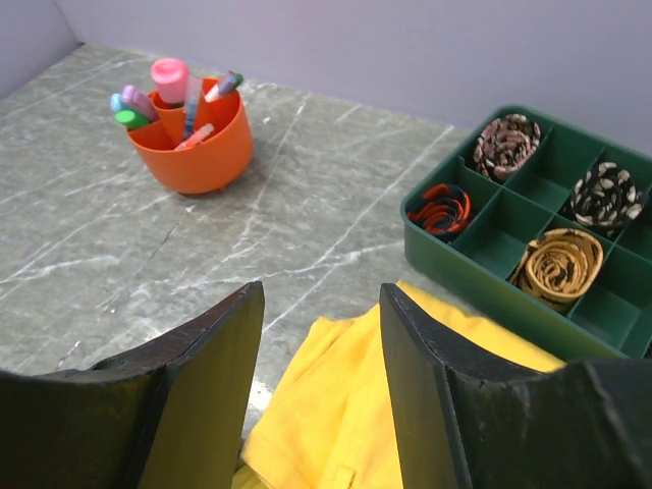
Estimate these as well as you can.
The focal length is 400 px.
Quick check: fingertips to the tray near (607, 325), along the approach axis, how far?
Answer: 4.5 in
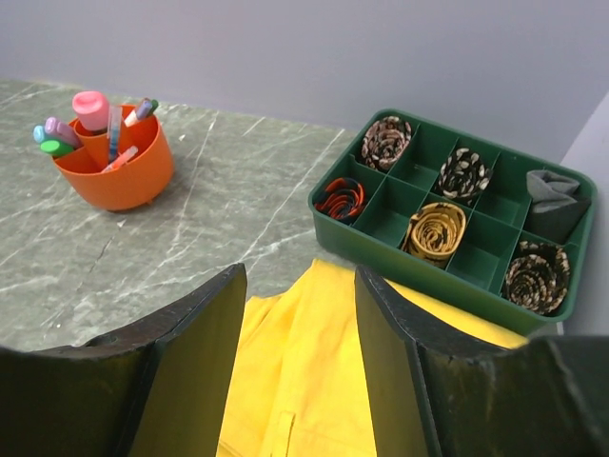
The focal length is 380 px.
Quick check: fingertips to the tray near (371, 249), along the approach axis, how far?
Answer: 7.1 in
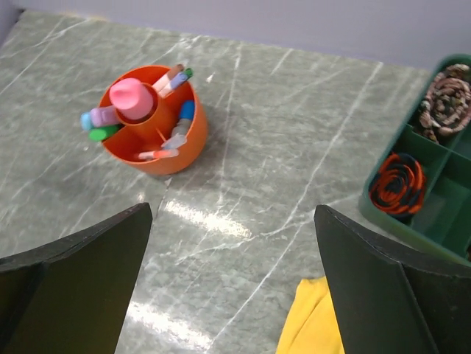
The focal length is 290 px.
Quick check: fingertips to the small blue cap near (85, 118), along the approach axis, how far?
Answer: 8.4 in
